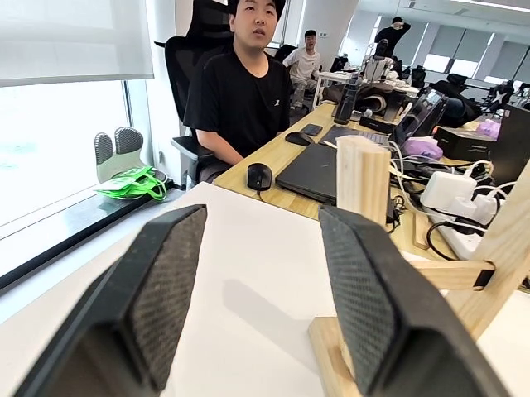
| Euclidean distance the wooden post at (370, 185) to the mouse at (258, 174) (m) | 0.424 |
| the mouse at (258, 174) width, estimated (m) | 0.057 |
| the mouse at (258, 174) z-depth (m) | 0.569 |
| range to the wooden post at (370, 185) (m) | 0.157 |
